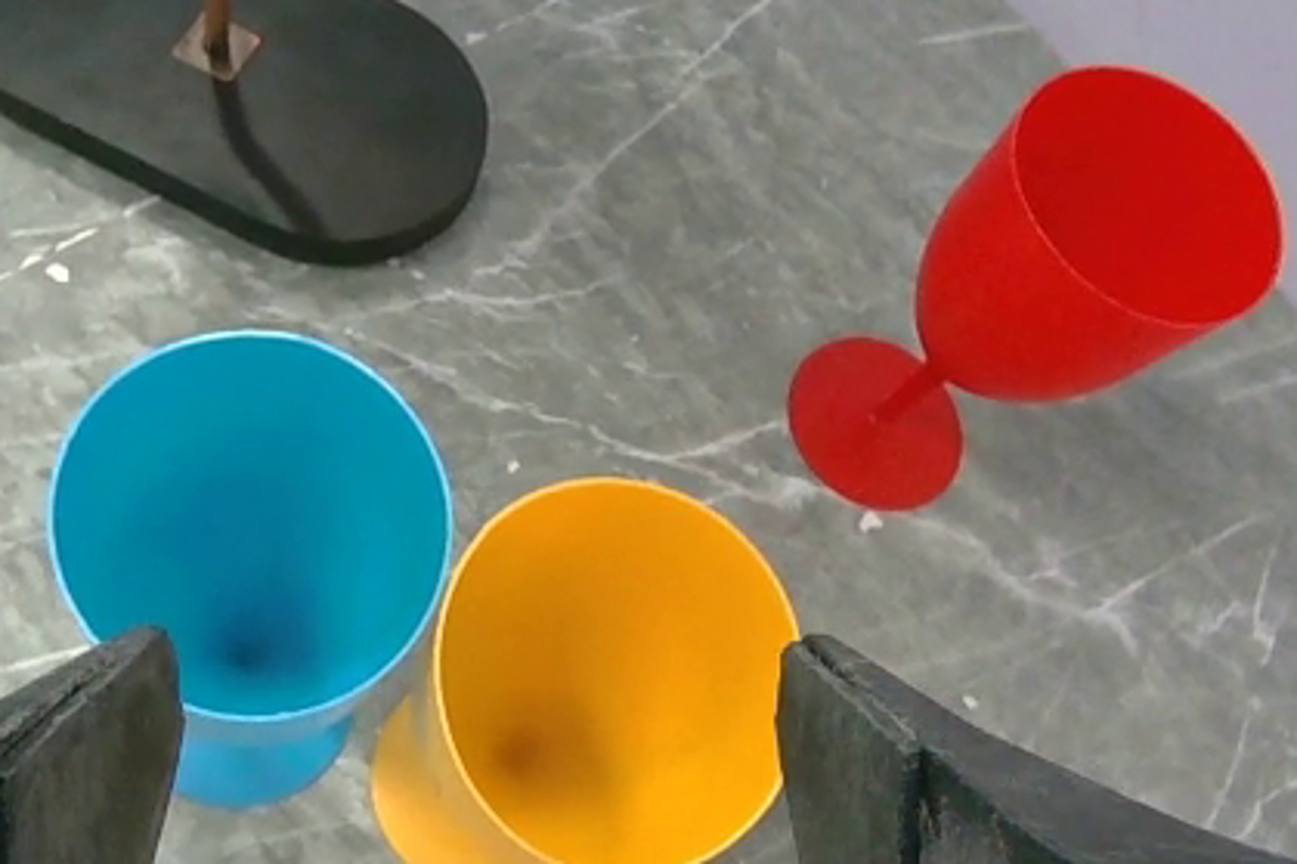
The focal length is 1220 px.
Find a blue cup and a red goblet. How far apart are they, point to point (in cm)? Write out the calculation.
Blue cup: at (249, 500), depth ≈ 31.6 cm
Red goblet: at (1115, 230), depth ≈ 38.2 cm
Offset in the image plane ≈ 27.2 cm
Depth offset = 38.2 - 31.6 = 6.6 cm
Straight-line distance = √(offset in the image plane² + depth offset²) = √(27.2² + 6.6²) = 28.0 cm
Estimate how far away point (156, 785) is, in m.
0.14
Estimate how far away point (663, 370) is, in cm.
47.4
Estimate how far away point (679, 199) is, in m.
0.51
